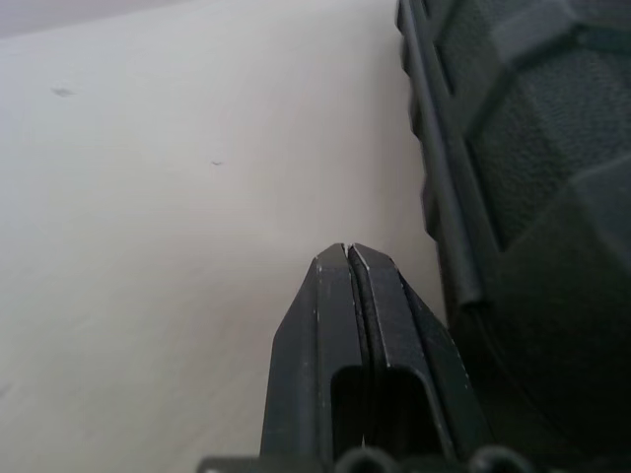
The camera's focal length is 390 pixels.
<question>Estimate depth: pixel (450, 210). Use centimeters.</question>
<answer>approx. 8.2 cm</answer>
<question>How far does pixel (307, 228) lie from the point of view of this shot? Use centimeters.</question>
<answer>approx. 11.0 cm</answer>
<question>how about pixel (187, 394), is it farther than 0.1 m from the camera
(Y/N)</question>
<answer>N</answer>
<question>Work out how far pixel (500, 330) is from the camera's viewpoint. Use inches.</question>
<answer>approx. 2.7 in</answer>
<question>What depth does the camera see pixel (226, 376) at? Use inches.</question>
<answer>approx. 3.2 in</answer>
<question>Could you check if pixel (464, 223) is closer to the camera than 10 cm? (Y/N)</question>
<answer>Y</answer>
